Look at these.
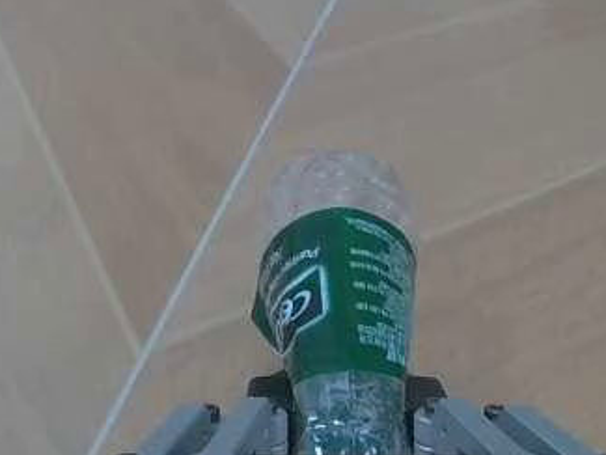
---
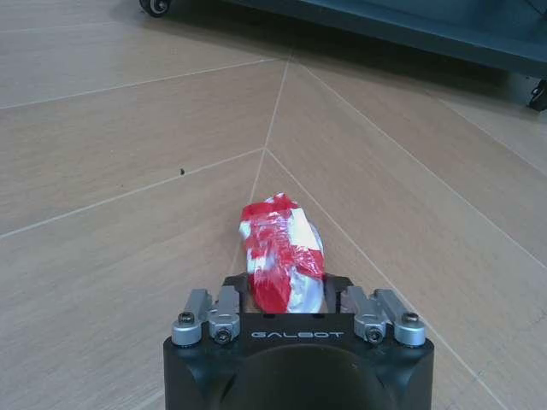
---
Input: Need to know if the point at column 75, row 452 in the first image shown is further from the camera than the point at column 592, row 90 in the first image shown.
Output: No.
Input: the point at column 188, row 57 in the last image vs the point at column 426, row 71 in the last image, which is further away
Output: I think the point at column 426, row 71 in the last image.
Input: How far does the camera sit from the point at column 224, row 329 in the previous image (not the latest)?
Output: 28.5cm.
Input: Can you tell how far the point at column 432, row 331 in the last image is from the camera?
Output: Roughly 23.1cm.
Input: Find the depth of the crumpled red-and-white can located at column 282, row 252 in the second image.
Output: Estimated at 19.4cm.
